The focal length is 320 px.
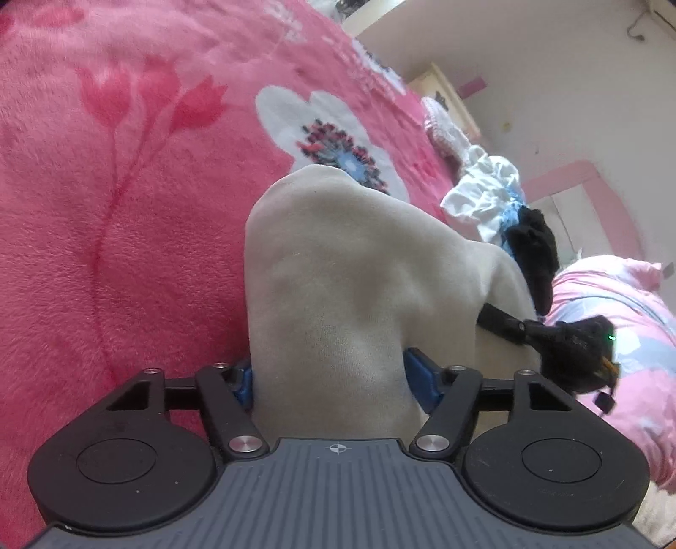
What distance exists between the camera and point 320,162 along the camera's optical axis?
26.3cm

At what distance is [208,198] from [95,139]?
7.7 cm

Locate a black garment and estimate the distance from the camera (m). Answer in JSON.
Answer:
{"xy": [537, 254], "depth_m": 0.529}

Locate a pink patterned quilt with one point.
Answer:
(644, 355)

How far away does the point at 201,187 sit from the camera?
16.3cm

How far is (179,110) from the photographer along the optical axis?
0.536 ft

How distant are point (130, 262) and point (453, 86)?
1.683 meters

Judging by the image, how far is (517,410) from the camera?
6.7 centimetres

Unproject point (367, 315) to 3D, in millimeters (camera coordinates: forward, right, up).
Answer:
(136, 13, -17)

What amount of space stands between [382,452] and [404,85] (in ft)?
2.734

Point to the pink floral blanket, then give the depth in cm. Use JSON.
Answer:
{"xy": [127, 211], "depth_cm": 12.7}

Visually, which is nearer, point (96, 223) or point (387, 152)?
point (96, 223)

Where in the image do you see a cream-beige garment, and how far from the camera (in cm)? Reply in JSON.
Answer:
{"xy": [338, 270], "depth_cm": 13.7}

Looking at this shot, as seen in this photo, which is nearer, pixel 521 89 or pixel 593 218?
pixel 593 218

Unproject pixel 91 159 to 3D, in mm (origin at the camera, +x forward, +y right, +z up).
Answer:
(114, -124, 59)

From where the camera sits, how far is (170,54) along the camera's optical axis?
16.8 cm

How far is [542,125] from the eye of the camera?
1.187m

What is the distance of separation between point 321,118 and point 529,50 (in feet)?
5.567

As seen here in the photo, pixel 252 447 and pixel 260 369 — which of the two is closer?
pixel 252 447

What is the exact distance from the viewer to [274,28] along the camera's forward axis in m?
0.305

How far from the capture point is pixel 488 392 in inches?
3.30
